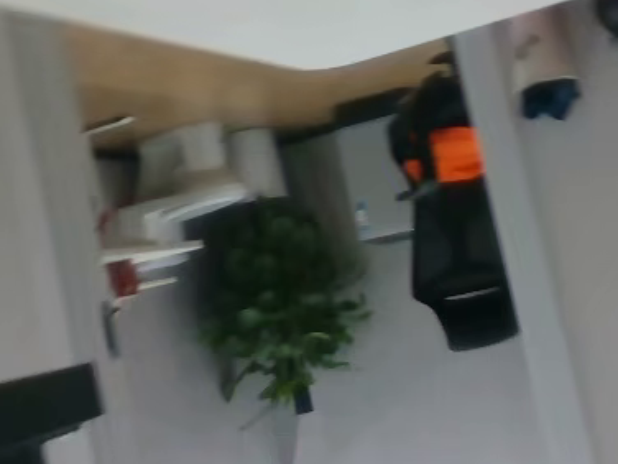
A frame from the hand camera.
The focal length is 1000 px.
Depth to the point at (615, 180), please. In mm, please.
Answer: I'd estimate 1244 mm.
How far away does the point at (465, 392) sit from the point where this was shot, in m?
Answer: 3.988 m from the camera.
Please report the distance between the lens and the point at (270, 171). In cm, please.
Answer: Somewhere near 418.6 cm.
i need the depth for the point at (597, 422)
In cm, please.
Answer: 129.8 cm or so.
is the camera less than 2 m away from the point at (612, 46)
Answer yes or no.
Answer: yes
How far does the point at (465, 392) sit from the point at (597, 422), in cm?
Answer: Roughly 273.0 cm.
